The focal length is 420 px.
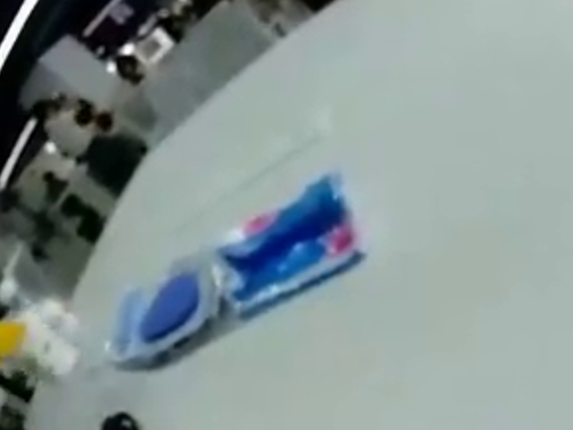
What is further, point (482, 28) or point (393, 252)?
point (482, 28)

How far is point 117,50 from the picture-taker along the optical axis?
11.327 ft

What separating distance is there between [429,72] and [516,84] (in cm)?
11.5

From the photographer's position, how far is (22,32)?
11.948ft

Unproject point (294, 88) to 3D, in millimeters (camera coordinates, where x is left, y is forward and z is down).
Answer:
(-12, 638, -200)

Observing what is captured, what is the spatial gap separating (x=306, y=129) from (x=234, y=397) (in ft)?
1.06

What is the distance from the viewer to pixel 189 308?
15.40 inches

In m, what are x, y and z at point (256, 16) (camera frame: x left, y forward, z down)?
(0.082, 1.065, -0.549)

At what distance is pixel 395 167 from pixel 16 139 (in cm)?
506.6

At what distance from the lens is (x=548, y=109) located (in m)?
0.25

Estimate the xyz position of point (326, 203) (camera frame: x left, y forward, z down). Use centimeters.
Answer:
(-3.0, 31.6, -0.9)

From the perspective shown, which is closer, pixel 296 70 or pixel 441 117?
pixel 441 117

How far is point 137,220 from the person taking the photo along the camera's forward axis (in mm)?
819

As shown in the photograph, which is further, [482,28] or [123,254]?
[123,254]

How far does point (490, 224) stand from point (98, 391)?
1.596ft

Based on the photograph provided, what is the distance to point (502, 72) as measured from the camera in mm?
310

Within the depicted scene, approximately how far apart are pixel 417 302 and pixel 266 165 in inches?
12.52

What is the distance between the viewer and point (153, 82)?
3.953 ft

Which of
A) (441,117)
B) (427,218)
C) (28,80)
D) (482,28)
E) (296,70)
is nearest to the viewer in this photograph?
(427,218)

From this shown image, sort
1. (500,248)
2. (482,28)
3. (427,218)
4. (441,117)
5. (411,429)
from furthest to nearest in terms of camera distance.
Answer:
(482,28) → (441,117) → (427,218) → (500,248) → (411,429)

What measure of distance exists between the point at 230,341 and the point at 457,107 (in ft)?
0.89

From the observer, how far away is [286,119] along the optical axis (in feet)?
1.87

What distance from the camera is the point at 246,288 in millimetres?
347
